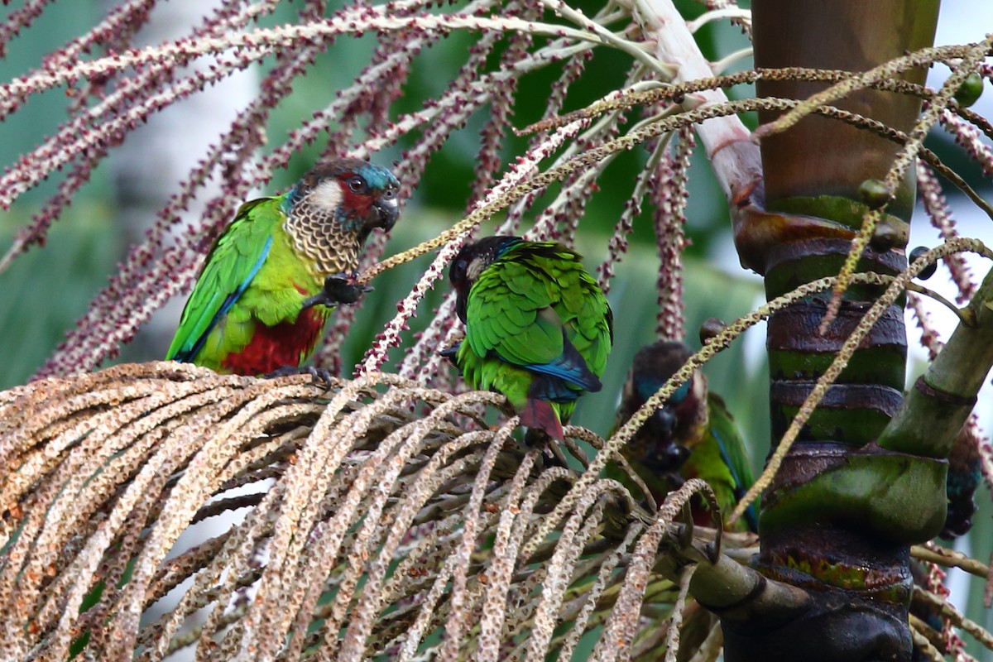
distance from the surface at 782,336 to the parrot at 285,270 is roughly 357 mm
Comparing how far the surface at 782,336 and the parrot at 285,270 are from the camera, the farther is the parrot at 285,270.
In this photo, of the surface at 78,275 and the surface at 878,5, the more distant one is the surface at 78,275.
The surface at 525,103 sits 1207 mm from the camera.
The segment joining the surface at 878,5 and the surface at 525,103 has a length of 574 mm.
